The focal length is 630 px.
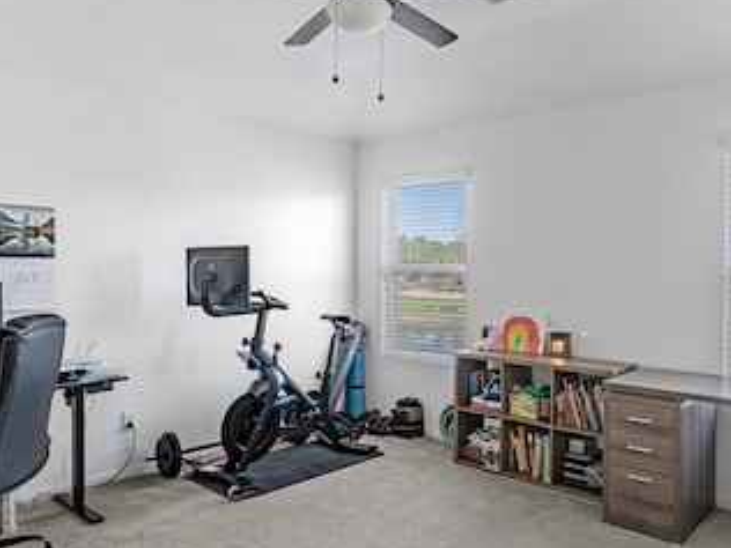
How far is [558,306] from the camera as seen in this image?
439cm

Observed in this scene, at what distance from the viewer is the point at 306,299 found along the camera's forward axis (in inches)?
214

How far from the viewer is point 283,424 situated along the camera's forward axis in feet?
15.4

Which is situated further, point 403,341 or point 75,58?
point 403,341

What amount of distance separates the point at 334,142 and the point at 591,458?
3.36m

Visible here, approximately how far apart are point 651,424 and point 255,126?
3.56m

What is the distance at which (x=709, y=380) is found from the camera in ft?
11.5

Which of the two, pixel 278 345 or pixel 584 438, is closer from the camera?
pixel 584 438

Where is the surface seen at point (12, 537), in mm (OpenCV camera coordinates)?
(-1721, 1296, 3210)

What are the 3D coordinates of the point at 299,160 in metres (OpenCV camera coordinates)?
(-0.54, -0.95, 5.35)

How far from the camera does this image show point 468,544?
3.20 m

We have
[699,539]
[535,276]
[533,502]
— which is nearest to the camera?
[699,539]

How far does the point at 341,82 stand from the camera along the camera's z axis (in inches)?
168

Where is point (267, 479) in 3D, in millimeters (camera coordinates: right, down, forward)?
(-633, 1353, 4190)

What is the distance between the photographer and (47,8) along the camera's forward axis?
10.3 feet

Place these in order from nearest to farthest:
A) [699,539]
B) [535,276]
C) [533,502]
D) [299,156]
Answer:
1. [699,539]
2. [533,502]
3. [535,276]
4. [299,156]

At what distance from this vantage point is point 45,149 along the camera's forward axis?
396cm

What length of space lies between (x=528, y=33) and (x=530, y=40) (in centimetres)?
8

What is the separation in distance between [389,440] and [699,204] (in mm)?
2899

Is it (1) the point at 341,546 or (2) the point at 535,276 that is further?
(2) the point at 535,276

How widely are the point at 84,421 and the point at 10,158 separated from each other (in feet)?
5.27

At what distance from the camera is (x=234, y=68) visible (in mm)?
3961

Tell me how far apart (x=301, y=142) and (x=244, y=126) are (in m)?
0.57
